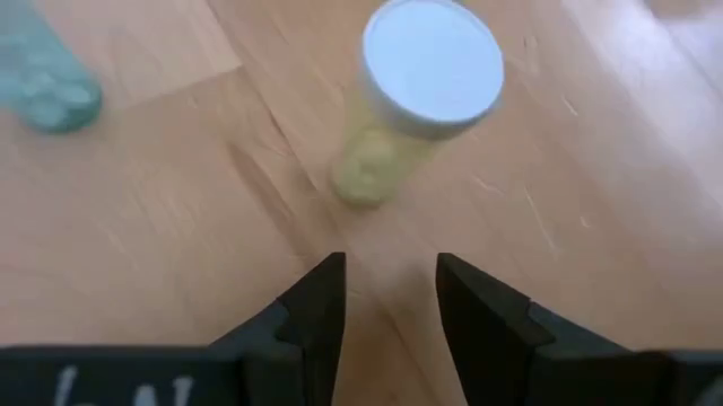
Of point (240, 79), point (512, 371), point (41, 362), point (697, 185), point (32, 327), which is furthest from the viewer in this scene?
point (697, 185)

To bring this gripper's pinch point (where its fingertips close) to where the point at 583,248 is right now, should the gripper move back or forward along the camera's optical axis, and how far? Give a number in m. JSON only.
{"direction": "forward", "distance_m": 0.019}

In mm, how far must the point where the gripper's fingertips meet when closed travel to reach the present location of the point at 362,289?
13

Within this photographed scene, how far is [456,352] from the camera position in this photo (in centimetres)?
8.9

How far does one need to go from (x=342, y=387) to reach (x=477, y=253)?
5.9cm

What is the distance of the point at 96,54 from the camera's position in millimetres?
113

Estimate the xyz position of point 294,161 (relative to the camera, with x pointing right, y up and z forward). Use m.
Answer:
(-0.021, 0.013, 0.116)

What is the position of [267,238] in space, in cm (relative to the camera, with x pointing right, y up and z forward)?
(-2.7, -1.1, 10.8)

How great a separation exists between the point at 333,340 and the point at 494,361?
3.2 centimetres

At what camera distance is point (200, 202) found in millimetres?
107

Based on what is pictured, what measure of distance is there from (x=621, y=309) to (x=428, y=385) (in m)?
0.075

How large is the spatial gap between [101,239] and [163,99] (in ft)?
0.149

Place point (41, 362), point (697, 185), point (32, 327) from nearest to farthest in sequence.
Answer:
point (41, 362) < point (32, 327) < point (697, 185)

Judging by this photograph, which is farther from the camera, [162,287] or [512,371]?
[162,287]

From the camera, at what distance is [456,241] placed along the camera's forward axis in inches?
4.71

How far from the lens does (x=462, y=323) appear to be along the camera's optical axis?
0.084m

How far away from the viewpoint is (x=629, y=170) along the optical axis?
142 millimetres

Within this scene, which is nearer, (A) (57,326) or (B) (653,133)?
(A) (57,326)

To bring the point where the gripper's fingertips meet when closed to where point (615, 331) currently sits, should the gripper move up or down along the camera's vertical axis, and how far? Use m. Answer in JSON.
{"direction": "down", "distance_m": 0.025}

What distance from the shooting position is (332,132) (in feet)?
0.397

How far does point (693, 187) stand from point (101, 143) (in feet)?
0.703

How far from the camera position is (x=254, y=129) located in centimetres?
11.6

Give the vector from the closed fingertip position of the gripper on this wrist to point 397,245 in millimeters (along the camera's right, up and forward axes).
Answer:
(1, 5, 6)

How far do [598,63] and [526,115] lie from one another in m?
0.048

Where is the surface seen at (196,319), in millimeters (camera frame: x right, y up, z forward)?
(-44, -32, 98)

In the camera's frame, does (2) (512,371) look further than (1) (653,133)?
No

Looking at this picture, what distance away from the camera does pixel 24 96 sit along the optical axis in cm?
9.3
